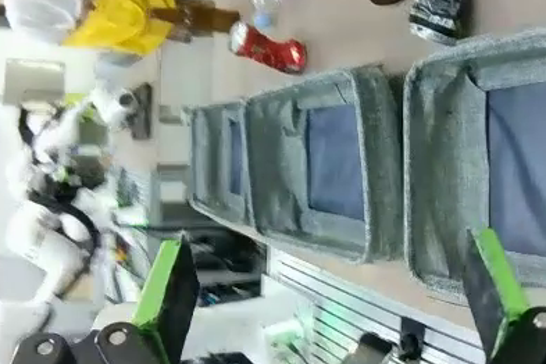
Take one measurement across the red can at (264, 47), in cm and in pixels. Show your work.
Real span: about 13.3 cm
Endpoints: (229, 35), (306, 62)
Span in pixels = sqrt((306 - 229)^2 + (62 - 35)^2) = 82 px
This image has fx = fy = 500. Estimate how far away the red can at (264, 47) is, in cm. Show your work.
Depth = focal length * real span / span in pixels = 500 * 13.3 / 82 = 81.1 cm
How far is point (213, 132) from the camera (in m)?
1.058
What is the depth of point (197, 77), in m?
2.441
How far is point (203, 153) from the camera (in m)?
1.049
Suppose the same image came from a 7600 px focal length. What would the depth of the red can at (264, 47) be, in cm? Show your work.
Depth = focal length * real span / span in pixels = 7600 * 13.3 / 82 = 1232.7 cm
